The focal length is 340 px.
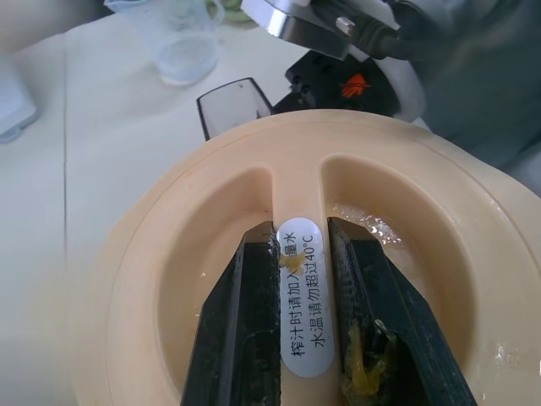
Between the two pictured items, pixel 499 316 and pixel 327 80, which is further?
pixel 327 80

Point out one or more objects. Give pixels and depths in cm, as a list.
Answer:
- white printed label [303,296]: 8.1 cm

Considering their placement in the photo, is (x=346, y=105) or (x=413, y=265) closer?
(x=413, y=265)

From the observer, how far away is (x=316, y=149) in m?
0.115

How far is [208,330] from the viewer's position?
62 mm

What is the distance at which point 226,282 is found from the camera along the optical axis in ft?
0.231

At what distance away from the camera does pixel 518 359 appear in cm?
7.5

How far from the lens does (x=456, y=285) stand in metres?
0.093

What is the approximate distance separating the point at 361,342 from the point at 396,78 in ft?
0.397

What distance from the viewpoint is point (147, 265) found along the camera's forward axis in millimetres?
106

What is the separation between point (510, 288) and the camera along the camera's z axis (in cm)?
8.4

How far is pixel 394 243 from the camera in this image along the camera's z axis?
0.112 meters

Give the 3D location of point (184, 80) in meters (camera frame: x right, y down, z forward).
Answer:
(-0.097, -0.142, 0.381)

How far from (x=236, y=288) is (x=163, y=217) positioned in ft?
0.188

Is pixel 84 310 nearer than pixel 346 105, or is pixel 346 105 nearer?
pixel 84 310

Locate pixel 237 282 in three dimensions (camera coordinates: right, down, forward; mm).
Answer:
(-7, 16, 68)

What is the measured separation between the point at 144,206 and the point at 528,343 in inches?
4.62
